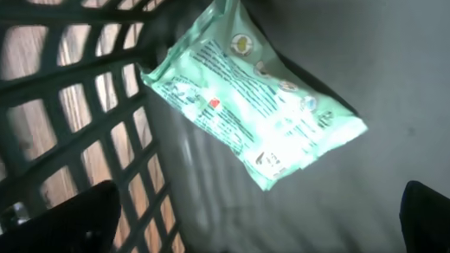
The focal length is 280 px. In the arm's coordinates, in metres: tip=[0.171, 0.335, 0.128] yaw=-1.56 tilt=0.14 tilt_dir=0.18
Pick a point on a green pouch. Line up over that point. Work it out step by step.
Green pouch: pixel (222, 79)
Going straight down, the gripper lands at: (257, 110)
Gap right in the image ≈ -0.021 m
Gap up in the image ≈ 0.020 m
Image right, in the arm's axes = (cos(yaw), sin(yaw)) = (cos(-1.56), sin(-1.56)) = (0.011, -1.000)
Image up, in the arm's axes = (-sin(yaw), cos(yaw)) = (1.000, 0.011)
Move = gap right × image right + gap up × image up = -0.021 × (0.011, -1.000) + 0.020 × (1.000, 0.011) = (0.020, 0.021) m
Goal = tip + move = (0.171, 0.335) + (0.020, 0.021) = (0.191, 0.356) m
Length of the move = √(0.020² + 0.021²) = 0.029 m
Lined up before the move (within 0.02 m)? 0.029 ≥ 0.02, so no
